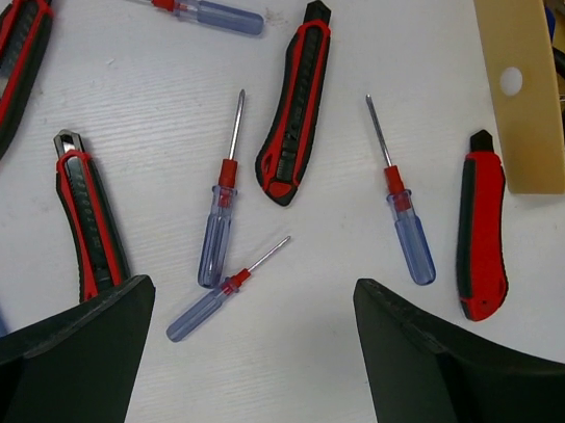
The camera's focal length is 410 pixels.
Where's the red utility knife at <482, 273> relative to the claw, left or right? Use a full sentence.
From the hand's current position, the red utility knife at <482, 273> is to the right.
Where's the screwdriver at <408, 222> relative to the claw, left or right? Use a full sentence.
From the hand's current position, the screwdriver at <408, 222> is to the right.
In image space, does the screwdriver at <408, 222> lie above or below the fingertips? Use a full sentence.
In the camera image, the screwdriver at <408, 222> is above the fingertips.
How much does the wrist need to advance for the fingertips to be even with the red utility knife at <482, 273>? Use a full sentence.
The forward distance from the fingertips along the gripper's pointing direction to the red utility knife at <482, 273> is 11.0 centimetres.
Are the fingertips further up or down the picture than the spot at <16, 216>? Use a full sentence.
The fingertips are further down in the picture.
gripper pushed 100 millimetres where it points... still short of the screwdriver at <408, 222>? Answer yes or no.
Yes
